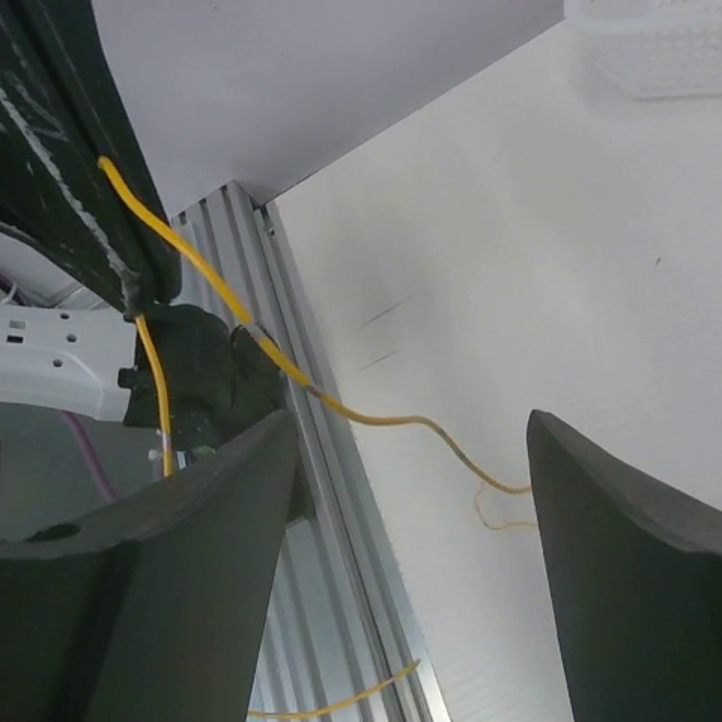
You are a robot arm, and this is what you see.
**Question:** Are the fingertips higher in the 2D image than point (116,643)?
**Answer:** yes

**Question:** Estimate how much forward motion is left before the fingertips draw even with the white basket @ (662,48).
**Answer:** around 37.9 cm

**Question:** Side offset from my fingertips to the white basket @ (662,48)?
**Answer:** right by 18.8 cm

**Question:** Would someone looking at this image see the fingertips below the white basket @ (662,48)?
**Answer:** yes

